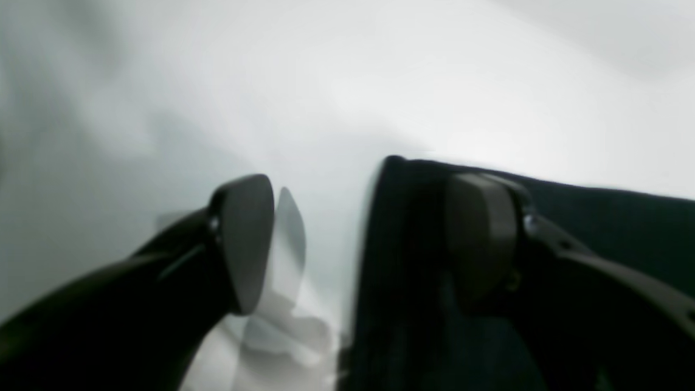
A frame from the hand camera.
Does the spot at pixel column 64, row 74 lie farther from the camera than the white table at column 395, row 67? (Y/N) Y
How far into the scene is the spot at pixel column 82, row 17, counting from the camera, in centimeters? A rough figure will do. 16 cm
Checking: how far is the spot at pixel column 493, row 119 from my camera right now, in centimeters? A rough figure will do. 13 cm
